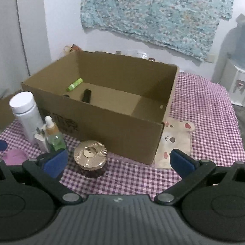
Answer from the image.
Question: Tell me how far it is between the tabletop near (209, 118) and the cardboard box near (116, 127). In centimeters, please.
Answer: 28.2cm

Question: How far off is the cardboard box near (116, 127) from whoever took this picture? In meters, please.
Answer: 0.259m

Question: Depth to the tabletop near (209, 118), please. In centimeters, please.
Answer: 39.5cm

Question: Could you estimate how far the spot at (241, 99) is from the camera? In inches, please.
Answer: 46.8in

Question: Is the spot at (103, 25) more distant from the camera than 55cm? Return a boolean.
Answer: True

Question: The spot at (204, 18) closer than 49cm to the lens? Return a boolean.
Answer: False

